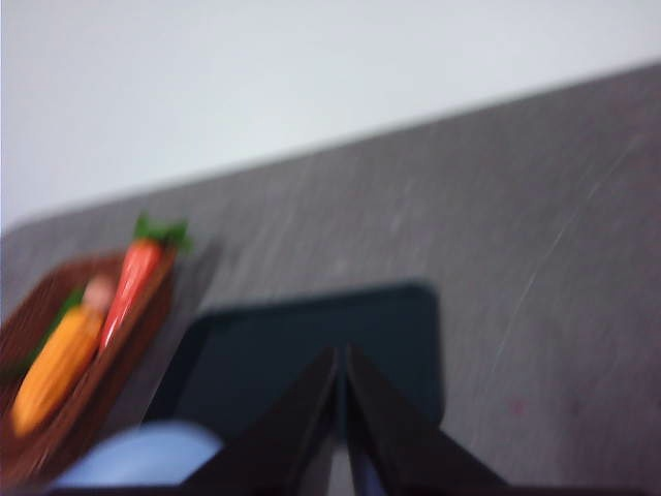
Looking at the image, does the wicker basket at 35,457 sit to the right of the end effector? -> no
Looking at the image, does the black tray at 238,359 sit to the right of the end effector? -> no
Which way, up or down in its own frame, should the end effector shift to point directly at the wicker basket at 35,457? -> down
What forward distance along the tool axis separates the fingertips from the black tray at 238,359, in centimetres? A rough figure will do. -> 27
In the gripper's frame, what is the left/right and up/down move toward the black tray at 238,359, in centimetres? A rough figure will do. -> 10 left; 19 down
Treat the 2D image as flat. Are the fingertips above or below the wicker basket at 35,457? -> above
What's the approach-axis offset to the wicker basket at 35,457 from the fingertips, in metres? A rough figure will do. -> 0.17
